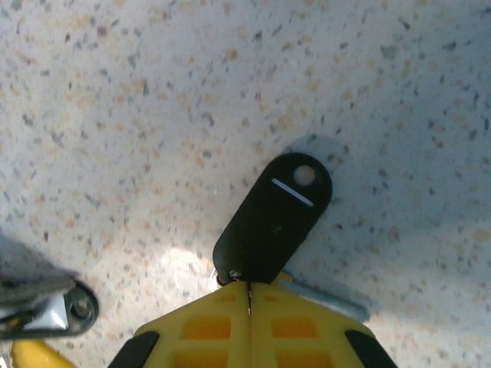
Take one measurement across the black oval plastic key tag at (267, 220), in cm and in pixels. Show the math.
Actual span ≈ 2.2 cm
Edge pixels: (242, 203), (301, 243)
Apparent span = √((301 - 242)² + (243 - 203)²) = 71 px
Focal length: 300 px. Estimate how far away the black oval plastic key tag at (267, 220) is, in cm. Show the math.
Distance = focal length · actual span / apparent span = 300 · 2.2 / 71 = 9.3 cm
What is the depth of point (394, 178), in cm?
8.6
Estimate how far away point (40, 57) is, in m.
0.10
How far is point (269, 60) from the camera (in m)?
0.08
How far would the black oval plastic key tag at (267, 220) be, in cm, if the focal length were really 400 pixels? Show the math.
Distance = focal length · actual span / apparent span = 400 · 2.2 / 71 = 12.4 cm
